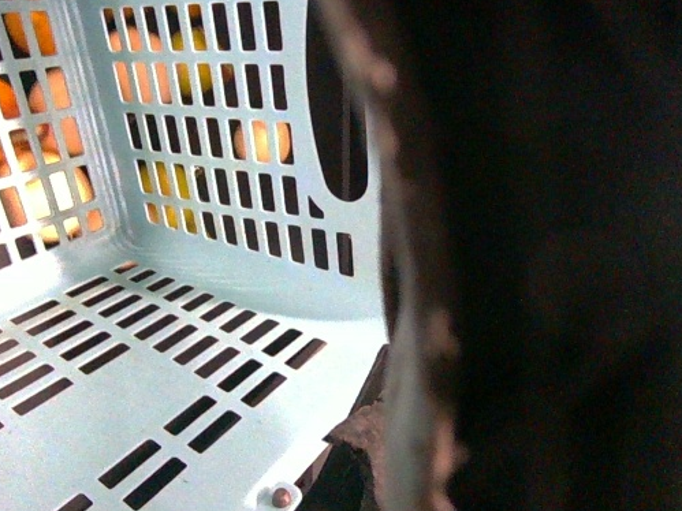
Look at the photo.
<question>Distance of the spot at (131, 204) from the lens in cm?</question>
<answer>approx. 33.1 centimetres</answer>
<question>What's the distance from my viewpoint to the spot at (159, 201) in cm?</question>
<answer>approx. 32.0 centimetres</answer>
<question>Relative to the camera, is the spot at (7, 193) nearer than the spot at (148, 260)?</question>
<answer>yep</answer>
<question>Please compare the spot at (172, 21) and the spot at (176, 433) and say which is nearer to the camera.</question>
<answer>the spot at (176, 433)</answer>
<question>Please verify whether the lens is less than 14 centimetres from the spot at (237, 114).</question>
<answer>nope</answer>
